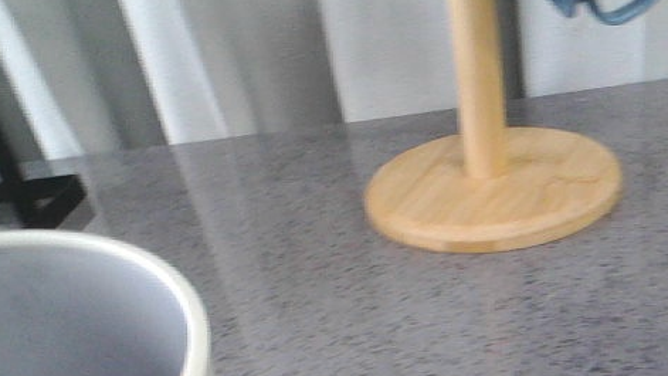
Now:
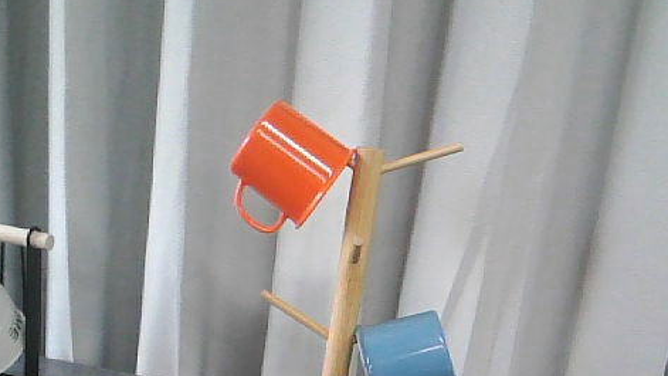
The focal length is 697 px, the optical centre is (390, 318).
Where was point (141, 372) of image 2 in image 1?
[175, 140]
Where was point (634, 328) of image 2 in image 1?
out of view
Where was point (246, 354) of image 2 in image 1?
[306, 68]
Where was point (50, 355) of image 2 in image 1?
[50, 156]
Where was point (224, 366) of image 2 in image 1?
[284, 97]
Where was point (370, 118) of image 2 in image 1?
out of view
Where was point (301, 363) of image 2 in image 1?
[391, 46]
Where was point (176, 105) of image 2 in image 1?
out of view
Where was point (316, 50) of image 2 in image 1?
out of view
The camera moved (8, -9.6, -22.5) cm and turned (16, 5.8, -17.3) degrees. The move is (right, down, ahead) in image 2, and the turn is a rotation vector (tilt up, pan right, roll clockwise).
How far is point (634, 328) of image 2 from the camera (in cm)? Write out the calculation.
Same point in image 1: out of view, so can't triangulate
Depth ~ 67.9 cm
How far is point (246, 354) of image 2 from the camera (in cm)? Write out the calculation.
Same point in image 1: (306, 68)
Lens distortion: small
With the camera's turn undone = (306, 68) rotated by (-16, -5.8, 17.3) degrees = (288, 245)
Disparity in y = 245 - 354 = -109 px
Pixels from centre = 245 - 318 = -73 px
Depth = (focal length * move down - pixels from centre * move ahead) / disparity = (697 * (-9.6) - (-73) * (-22.5)) / (-109) = (-6691.2 - 1642.5) / (-109) = -8333.7 / (-109) = 76.5 cm
